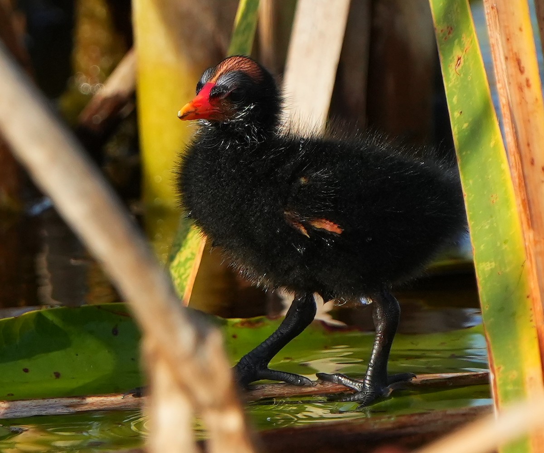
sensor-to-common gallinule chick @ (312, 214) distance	38.7 cm
